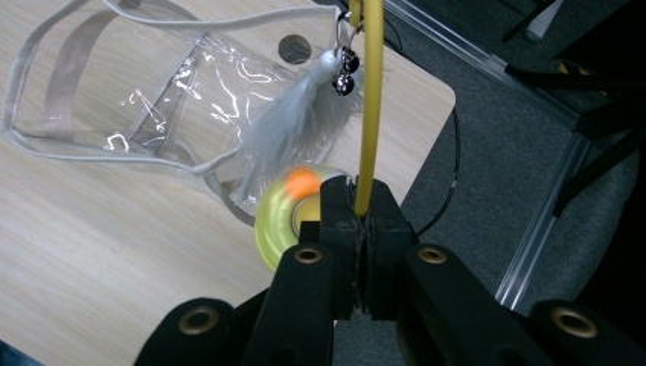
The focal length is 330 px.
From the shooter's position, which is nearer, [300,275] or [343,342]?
[300,275]

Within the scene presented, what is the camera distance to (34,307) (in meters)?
0.400

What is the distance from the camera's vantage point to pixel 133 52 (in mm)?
461

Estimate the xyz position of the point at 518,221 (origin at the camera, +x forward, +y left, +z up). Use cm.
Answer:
(118.6, -71.2, -13.7)

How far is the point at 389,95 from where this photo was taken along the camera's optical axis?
501 millimetres

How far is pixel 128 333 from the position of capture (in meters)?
0.407

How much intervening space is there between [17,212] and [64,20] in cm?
26.7

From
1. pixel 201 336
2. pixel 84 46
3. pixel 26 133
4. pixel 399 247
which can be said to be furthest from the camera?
pixel 84 46

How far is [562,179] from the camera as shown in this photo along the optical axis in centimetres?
122.7

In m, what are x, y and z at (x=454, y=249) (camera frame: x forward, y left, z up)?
(1.151, -0.465, -0.228)

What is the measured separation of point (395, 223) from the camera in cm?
8.3

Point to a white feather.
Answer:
[294,121]

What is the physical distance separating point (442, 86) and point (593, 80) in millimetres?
944

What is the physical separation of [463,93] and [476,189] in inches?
14.39

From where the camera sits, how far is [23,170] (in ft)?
1.383

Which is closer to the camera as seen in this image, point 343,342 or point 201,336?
point 201,336

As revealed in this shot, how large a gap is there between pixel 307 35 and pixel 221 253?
0.340 metres

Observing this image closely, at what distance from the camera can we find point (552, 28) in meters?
1.324
